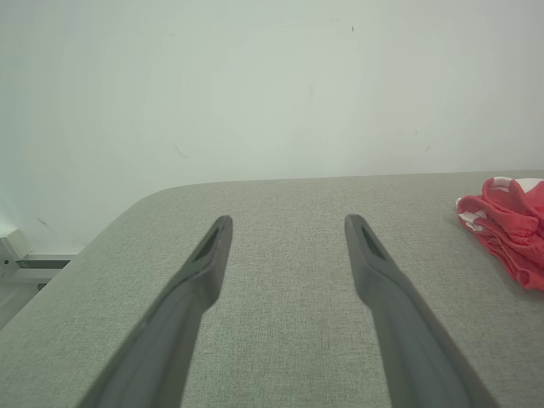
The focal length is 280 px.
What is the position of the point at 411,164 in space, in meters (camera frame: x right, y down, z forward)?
(0.341, -0.098, 0.658)

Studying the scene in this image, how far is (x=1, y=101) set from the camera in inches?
26.19

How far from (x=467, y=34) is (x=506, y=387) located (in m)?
0.645

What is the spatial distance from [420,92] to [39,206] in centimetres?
103.1

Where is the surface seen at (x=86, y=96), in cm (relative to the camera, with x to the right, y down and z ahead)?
(-42.5, -24.8, 64.7)

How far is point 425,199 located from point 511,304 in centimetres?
18.7

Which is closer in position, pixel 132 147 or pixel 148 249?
pixel 148 249

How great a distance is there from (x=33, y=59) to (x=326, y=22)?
25.53 inches

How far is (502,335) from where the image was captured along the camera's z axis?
19.7cm

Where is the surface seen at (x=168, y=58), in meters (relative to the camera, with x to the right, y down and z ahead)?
(-0.220, -0.313, 0.605)

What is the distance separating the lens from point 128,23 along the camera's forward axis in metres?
0.583

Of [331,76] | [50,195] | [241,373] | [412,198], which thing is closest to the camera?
[241,373]

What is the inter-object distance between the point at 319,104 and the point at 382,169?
22.2 centimetres

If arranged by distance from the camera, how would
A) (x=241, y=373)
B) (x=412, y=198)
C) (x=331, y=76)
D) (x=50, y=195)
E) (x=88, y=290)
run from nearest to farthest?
(x=241, y=373)
(x=88, y=290)
(x=412, y=198)
(x=331, y=76)
(x=50, y=195)

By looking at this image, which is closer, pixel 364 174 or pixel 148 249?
pixel 148 249

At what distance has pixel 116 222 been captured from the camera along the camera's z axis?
448 millimetres

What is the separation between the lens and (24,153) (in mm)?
718

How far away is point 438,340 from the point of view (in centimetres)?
5.8

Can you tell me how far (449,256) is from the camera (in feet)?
0.888

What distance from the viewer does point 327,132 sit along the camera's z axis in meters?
0.645

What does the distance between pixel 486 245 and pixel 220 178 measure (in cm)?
57.3

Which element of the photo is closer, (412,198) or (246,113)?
(412,198)

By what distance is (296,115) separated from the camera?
0.636m
